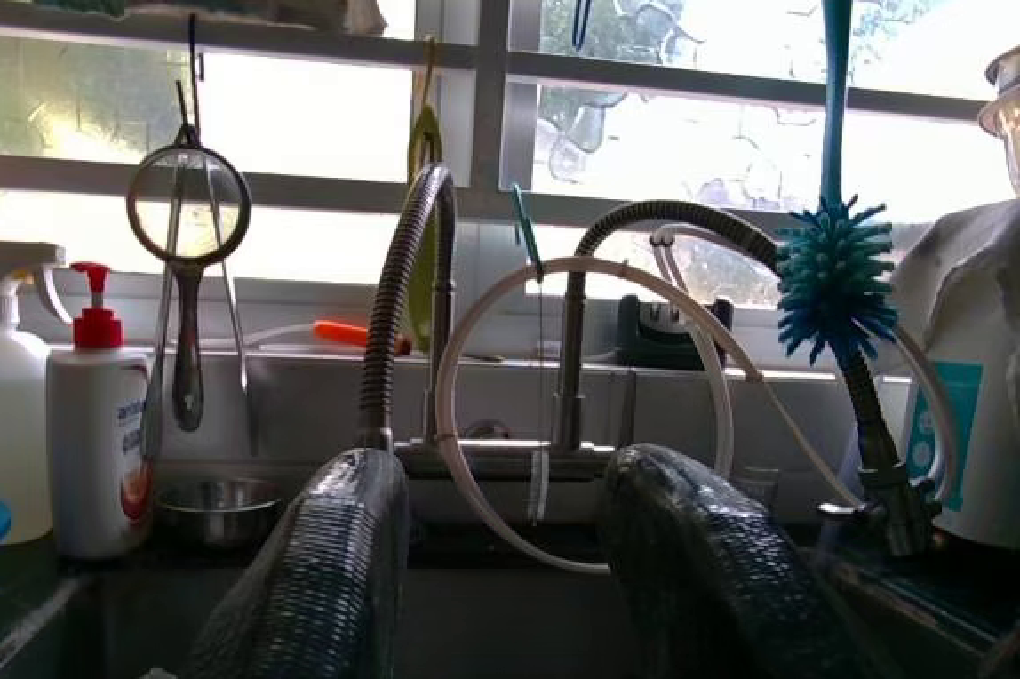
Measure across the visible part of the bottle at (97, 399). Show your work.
Real span ~ 19.4 cm
Endpoints: (95, 263), (100, 558)
Span in the image = sqrt((100 - 95)**2 + (558 - 263)**2) = 295 px
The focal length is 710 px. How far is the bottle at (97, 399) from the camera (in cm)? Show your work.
Distance from the camera = focal length * real span / span in the image = 710 * 19.4 / 295 = 46.7 cm
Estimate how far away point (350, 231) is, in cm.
57.0
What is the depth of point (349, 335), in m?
0.578
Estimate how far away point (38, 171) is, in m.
0.518
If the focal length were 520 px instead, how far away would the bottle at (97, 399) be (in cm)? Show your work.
Distance from the camera = focal length * real span / span in the image = 520 * 19.4 / 295 = 34.2 cm
